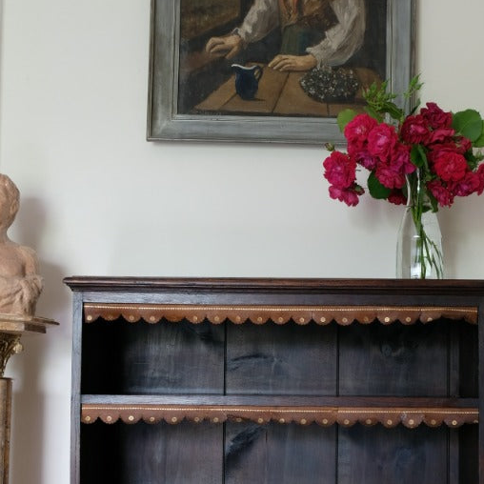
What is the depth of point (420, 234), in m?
2.17
